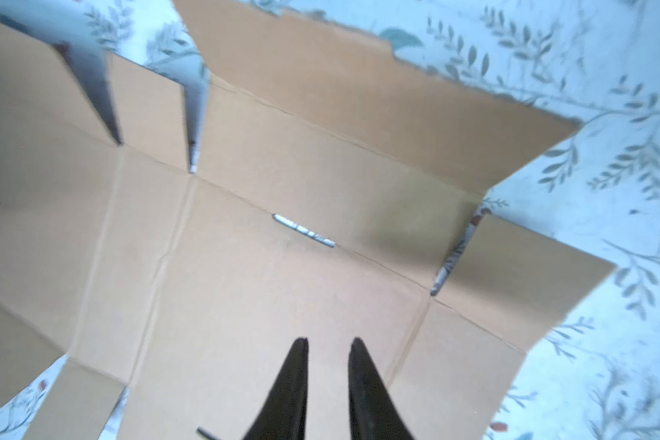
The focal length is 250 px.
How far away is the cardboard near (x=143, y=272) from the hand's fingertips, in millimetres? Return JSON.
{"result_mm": 148}
